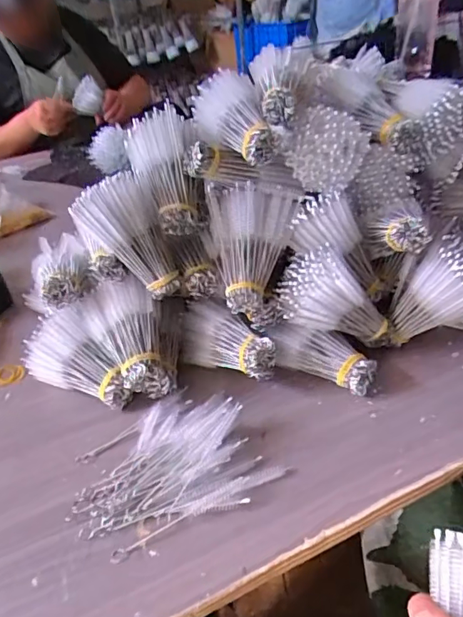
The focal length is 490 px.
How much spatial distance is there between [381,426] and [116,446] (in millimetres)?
241

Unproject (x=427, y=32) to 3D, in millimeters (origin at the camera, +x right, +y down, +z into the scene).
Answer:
(584, -826, 1451)

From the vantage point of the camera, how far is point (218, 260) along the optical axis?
0.488m

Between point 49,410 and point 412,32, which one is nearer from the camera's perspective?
point 49,410

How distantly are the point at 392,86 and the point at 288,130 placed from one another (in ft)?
0.494

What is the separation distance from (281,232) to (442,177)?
207mm

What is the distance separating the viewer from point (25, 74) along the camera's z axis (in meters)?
1.281

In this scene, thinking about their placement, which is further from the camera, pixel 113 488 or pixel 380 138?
pixel 380 138

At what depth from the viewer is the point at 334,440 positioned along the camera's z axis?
429 millimetres

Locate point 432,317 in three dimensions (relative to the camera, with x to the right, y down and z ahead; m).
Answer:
(0.191, 0.009, 0.463)

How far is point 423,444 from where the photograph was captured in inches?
16.34

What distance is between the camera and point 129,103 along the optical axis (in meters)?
1.500

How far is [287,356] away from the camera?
0.485 metres

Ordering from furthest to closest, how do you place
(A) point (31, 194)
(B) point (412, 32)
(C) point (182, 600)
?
1. (B) point (412, 32)
2. (A) point (31, 194)
3. (C) point (182, 600)

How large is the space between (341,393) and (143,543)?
22.2 cm

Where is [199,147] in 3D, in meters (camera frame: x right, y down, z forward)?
(-0.030, -0.149, 0.450)

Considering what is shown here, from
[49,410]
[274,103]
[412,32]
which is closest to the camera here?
[274,103]

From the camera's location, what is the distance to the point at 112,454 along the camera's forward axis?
1.429 feet

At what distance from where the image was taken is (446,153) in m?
0.513

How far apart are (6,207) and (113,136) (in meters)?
0.273

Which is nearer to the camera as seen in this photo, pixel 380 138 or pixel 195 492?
pixel 195 492

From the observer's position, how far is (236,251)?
45.6 centimetres

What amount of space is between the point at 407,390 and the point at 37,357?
37.2 cm
